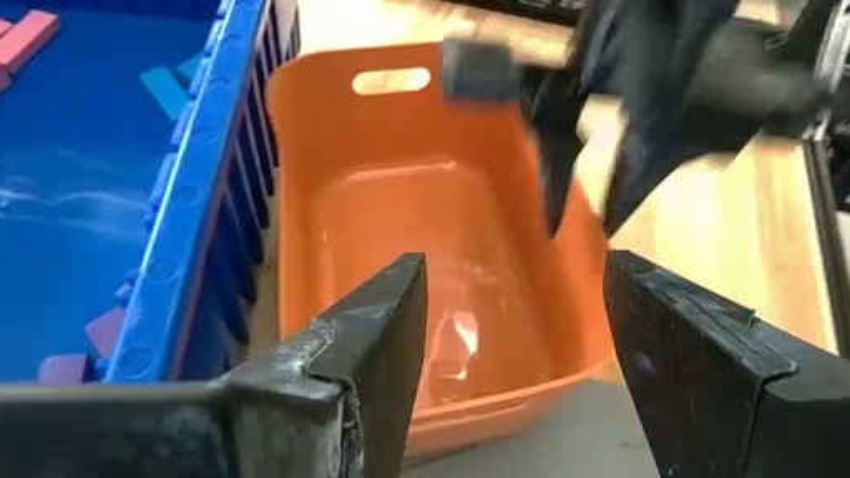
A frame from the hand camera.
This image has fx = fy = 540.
Specify the displacement of the fingertips to the purple block near column 65, row 369, resolved along the gripper's left-right, up-down and forward-back axes.
Left 259mm, then down 161mm, then forward 168mm.
Which side would I find the blue bin near column 102, row 196 on relative to my fingers, left or right?
Left.
Distance the end effector must still advance to draw even with the blue bin near column 102, row 196?
295mm.
